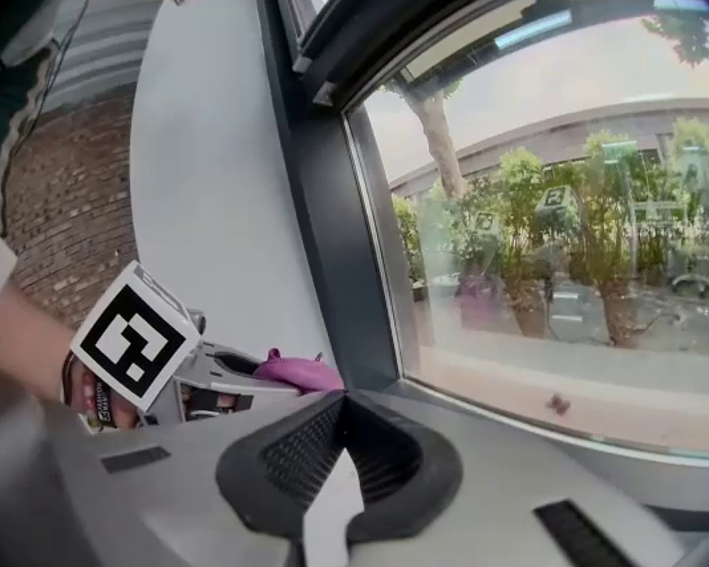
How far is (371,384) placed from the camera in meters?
0.367

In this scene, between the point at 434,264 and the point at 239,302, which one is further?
the point at 434,264

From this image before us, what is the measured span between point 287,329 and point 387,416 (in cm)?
27.7

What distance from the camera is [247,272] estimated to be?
0.284 m

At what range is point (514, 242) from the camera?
0.724 ft

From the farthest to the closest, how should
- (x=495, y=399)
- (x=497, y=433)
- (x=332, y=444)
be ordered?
1. (x=495, y=399)
2. (x=497, y=433)
3. (x=332, y=444)

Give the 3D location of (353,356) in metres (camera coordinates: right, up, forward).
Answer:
(-0.001, -0.130, 0.345)

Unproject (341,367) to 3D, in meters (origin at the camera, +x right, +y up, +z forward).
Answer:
(-0.023, -0.156, 0.358)

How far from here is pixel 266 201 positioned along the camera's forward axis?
29.7cm

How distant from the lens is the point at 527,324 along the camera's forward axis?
22.6 centimetres

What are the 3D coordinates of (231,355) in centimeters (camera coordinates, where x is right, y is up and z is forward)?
(-13.0, -7.5, 18.6)

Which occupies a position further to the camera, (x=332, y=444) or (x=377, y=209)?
(x=377, y=209)

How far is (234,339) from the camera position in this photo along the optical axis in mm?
272

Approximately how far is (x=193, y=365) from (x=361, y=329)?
0.878ft

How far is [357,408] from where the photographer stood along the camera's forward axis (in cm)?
8.9

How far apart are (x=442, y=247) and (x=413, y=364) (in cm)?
25.0

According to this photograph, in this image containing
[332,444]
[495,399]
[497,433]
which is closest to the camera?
[332,444]

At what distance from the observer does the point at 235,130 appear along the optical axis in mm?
256

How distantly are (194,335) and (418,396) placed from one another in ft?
1.250

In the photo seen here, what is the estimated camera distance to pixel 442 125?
23.5 cm

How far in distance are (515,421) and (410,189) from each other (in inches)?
16.09

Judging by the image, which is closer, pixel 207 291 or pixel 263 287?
pixel 207 291

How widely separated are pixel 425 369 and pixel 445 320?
12.3 centimetres
